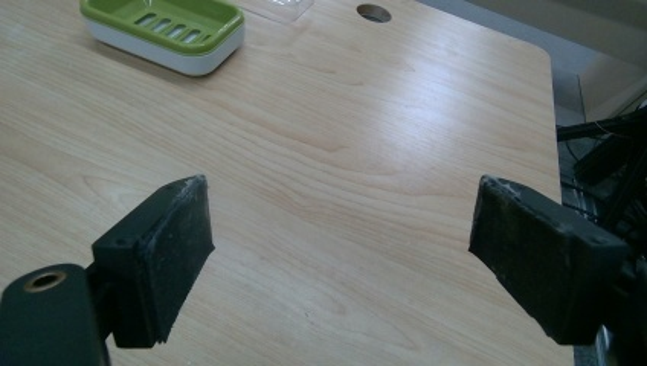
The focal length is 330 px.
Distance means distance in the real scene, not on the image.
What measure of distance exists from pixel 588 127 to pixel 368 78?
1.29 meters

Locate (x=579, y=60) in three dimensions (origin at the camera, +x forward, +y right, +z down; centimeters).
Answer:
(193.5, 150.6, -72.0)

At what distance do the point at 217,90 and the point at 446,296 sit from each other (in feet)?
0.85

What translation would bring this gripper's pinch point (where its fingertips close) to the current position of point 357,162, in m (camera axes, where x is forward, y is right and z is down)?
(0.172, 0.021, -0.024)

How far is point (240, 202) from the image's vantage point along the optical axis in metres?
0.24

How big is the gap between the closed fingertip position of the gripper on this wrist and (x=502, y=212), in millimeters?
46

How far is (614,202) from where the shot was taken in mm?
1125

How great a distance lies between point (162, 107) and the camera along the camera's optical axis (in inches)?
11.24

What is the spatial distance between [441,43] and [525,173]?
0.700 feet

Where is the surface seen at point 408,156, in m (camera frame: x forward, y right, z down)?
(0.299, 0.077, -0.024)

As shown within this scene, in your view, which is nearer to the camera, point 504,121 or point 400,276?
point 400,276

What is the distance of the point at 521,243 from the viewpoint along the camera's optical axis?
80mm

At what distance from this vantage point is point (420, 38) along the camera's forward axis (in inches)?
16.96

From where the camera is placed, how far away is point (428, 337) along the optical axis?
0.680 ft

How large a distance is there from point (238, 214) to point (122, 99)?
0.501ft

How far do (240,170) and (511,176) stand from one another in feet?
0.81

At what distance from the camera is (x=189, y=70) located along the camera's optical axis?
0.30 metres

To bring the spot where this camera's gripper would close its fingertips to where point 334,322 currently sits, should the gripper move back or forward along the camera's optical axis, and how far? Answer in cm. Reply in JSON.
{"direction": "forward", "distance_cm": 9.1}

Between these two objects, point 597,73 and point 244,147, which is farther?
point 597,73

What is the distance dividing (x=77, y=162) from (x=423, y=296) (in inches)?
10.38

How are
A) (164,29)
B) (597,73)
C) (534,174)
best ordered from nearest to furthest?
(534,174) < (164,29) < (597,73)

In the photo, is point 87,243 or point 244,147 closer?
point 87,243

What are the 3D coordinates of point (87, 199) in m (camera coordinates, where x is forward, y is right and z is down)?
(0.224, -0.160, 0.011)

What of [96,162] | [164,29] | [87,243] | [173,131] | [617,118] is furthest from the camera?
[617,118]

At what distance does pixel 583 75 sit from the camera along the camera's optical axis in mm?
1843

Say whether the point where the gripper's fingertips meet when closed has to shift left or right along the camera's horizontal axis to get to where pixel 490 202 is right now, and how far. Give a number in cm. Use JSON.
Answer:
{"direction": "right", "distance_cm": 3.6}

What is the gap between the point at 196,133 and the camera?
0.900 ft
